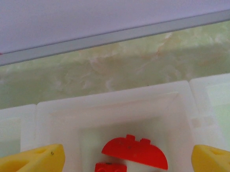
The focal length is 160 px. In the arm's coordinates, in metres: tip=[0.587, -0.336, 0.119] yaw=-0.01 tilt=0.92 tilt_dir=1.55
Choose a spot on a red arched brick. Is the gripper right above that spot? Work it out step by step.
Red arched brick: pixel (134, 151)
Spot straight below the gripper: (127, 148)
Error right in the picture: about 0.006 m
Error up in the picture: about -0.002 m
Picture right, in the arm's axes = (cos(yaw), sin(yaw)) = (cos(-0.01), sin(-0.01)) = (1.000, -0.010)
Picture up, in the arm's axes = (-sin(yaw), cos(yaw)) = (0.010, 1.000)
Move = error right * picture right + error up * picture up = 0.006 * (1.000, -0.010) + (-0.002) * (0.010, 1.000) = (0.006, -0.002) m
Goal = tip + move = (0.587, -0.336) + (0.006, -0.002) = (0.593, -0.338) m
Distance to move = sqrt(0.006^2 + (-0.002)^2) = 0.006 m
Lined up (within 0.02 m)? 0.006 < 0.02, so yes
